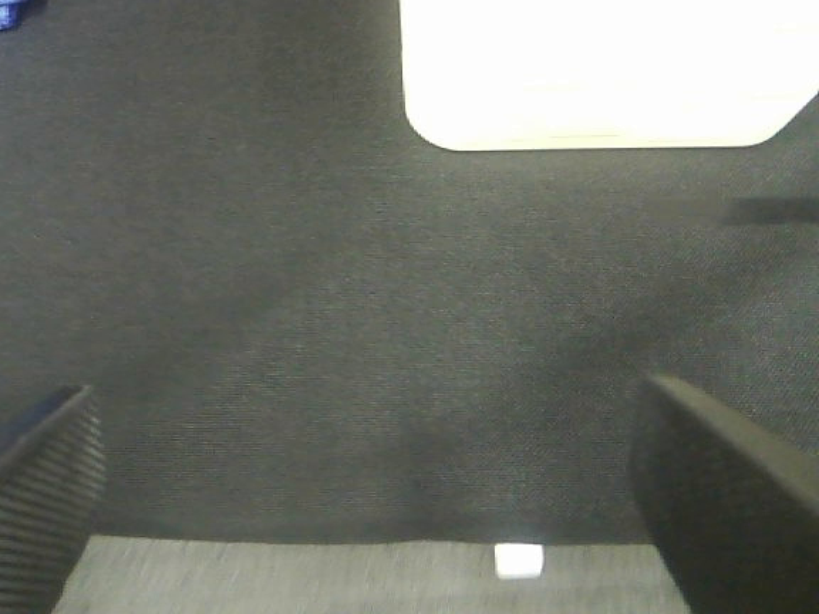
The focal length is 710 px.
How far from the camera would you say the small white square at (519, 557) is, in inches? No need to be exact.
Around 12in.
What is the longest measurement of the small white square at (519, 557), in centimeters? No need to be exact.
Around 2cm.
